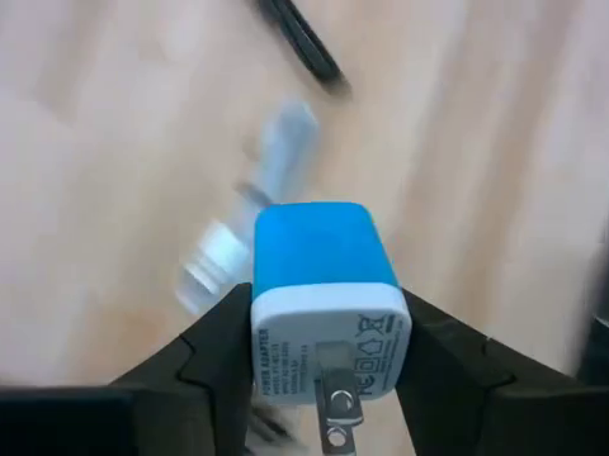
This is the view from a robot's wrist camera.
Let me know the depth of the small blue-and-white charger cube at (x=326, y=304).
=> 78 mm
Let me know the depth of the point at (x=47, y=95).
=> 218 mm
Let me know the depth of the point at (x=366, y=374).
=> 88 mm
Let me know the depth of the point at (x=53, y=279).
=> 219 mm
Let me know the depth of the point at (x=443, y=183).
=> 292 mm
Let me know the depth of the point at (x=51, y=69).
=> 218 mm
